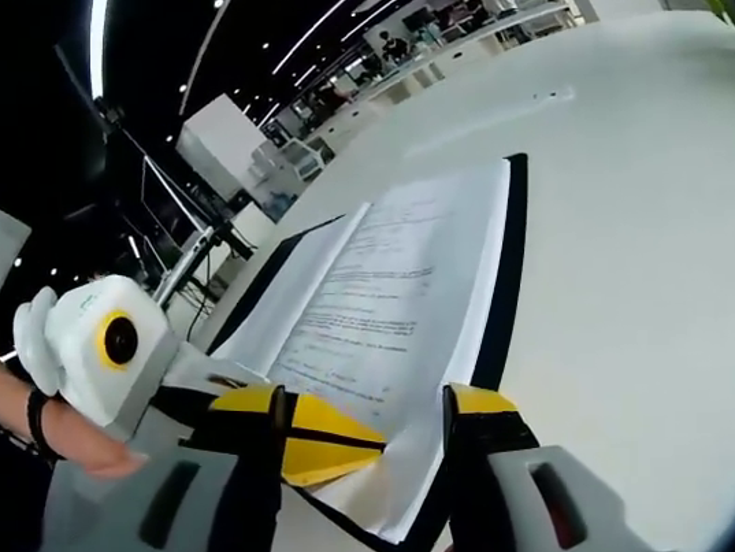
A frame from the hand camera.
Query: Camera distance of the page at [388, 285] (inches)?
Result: 8.8 inches.
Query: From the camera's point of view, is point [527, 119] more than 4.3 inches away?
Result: Yes.
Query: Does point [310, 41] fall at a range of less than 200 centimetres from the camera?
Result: No.
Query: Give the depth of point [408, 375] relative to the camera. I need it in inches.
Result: 6.0 inches.
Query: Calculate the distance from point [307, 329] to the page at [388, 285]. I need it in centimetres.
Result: 8.5 centimetres.
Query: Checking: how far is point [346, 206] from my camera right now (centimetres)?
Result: 46.1 centimetres.
